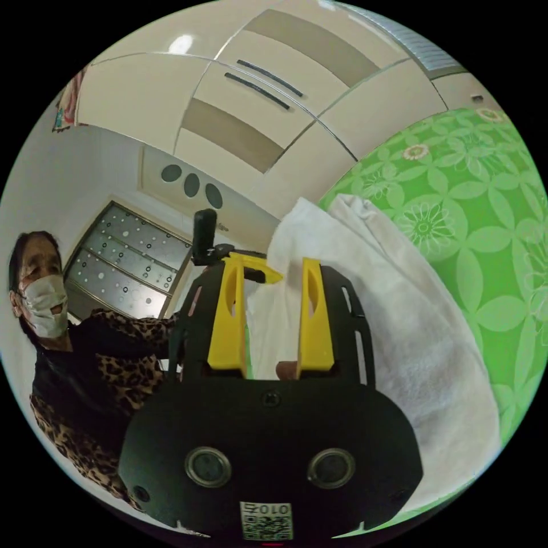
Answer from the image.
Q1. Is it the case that the point at (279, 170) lies farther from the camera than the point at (330, 341)? Return a boolean.
A1. true

Q2. How far does the point at (148, 193) lie from the point of view of this shot?
A2. About 146.3 cm.

Q3. Quick one: the point at (340, 333) nearer the lens than the point at (169, 225)? Return a boolean.
A3. true

Q4. How far apart, point to point, are the point at (213, 157) and the point at (340, 333)?
A4. It's about 72.0 cm.

